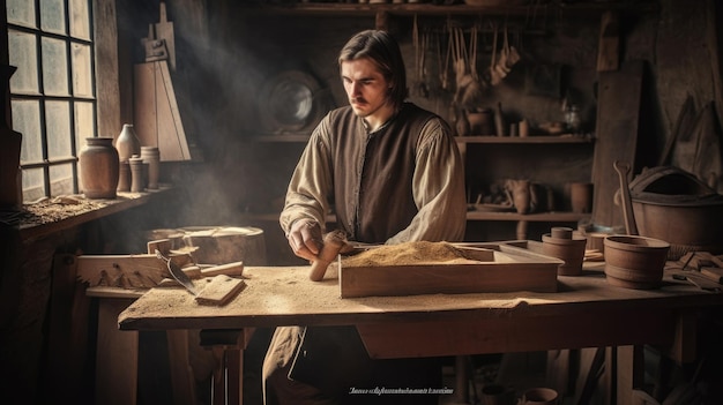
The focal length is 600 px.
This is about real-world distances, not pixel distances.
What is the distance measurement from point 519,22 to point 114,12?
10.9 feet

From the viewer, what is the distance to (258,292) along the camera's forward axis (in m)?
2.24

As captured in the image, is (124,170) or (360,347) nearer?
(360,347)

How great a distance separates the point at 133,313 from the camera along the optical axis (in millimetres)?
1981

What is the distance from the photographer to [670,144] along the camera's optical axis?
468 cm

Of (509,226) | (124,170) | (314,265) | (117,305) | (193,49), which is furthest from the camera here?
(509,226)

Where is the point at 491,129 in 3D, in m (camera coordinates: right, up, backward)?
(1.14, 0.64, -5.32)

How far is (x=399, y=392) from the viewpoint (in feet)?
8.13

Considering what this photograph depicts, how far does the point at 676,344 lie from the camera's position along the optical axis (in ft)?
7.40

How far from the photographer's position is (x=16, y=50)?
2951 millimetres

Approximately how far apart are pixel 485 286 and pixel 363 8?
133 inches

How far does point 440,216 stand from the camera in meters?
2.74

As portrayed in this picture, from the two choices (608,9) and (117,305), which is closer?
(117,305)

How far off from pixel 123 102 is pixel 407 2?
2382 mm

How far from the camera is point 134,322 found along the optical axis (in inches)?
76.4

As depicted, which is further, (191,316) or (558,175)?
(558,175)

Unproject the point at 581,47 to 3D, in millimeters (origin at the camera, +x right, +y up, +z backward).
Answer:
(1958, 1377, -5375)

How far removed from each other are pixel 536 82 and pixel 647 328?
3481 millimetres

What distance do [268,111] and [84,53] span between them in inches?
74.9

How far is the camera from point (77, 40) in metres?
3.57

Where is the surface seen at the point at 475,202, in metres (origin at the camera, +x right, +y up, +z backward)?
(1.01, 0.00, -5.38)

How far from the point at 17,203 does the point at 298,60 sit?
3.30 metres

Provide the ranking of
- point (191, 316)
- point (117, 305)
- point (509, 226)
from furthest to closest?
point (509, 226) > point (117, 305) > point (191, 316)
